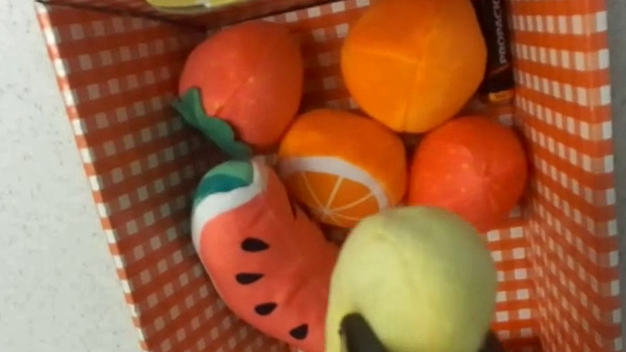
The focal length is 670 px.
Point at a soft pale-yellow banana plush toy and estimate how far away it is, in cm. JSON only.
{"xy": [416, 270], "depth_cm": 15.3}
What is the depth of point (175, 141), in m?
0.292
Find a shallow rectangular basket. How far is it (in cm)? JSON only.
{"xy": [119, 43], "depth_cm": 26.3}
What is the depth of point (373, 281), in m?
0.159
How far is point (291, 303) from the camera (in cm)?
30.0
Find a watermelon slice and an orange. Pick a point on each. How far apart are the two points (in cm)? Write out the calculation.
Watermelon slice: pixel (266, 250), depth ≈ 27.5 cm
Orange: pixel (343, 155), depth ≈ 27.5 cm
Difference across the image ≈ 5.0 cm
Depth difference = 27.5 - 27.5 = 0.0 cm
Distance = √(difference across the image² + depth difference²) = √(5.0² + 0.0²) = 5.0 cm
